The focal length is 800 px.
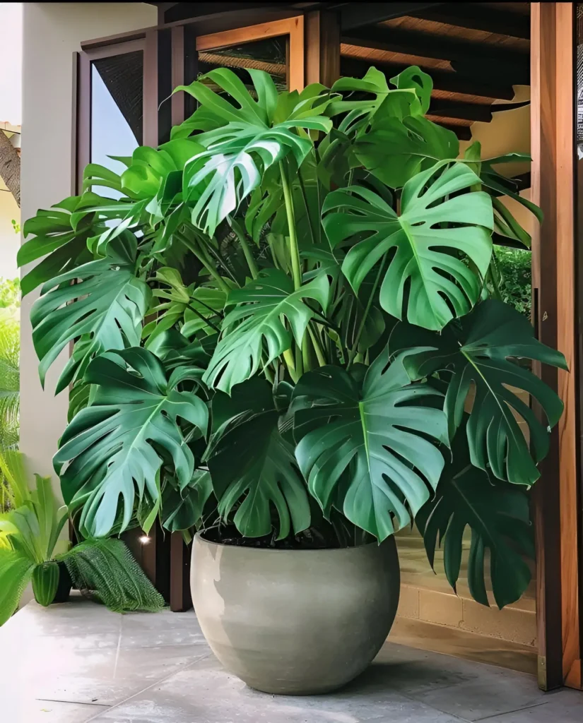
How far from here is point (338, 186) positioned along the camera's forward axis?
2.27 meters

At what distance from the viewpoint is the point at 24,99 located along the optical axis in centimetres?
340

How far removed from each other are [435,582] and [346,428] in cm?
119

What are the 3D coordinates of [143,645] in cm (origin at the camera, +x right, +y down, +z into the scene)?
(-48, 92, 259)

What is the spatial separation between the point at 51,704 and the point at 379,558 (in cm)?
94

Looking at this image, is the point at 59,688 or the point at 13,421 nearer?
the point at 59,688

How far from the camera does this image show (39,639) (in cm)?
266

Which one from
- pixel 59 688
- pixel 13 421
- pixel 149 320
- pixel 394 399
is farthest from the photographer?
pixel 13 421

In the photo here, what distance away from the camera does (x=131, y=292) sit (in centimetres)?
211

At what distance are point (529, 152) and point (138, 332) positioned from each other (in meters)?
1.30

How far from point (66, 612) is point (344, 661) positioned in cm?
136

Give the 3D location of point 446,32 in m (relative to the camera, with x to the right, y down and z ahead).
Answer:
(0.54, -1.16, 2.81)

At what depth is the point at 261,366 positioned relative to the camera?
1914 millimetres

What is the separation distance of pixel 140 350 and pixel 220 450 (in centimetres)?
31

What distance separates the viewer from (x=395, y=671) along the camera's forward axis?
2344mm

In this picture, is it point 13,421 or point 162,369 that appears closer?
point 162,369

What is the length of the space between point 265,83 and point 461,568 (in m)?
1.62

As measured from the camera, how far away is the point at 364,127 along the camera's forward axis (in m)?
2.12

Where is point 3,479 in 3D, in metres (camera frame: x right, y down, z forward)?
(-1.53, 0.63, 4.25)

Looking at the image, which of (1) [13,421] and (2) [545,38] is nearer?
(2) [545,38]

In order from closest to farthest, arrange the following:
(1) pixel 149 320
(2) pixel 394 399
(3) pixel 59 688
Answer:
(2) pixel 394 399 → (3) pixel 59 688 → (1) pixel 149 320

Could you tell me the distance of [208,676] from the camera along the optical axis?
2299 mm

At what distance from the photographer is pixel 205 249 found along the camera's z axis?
2.30 metres
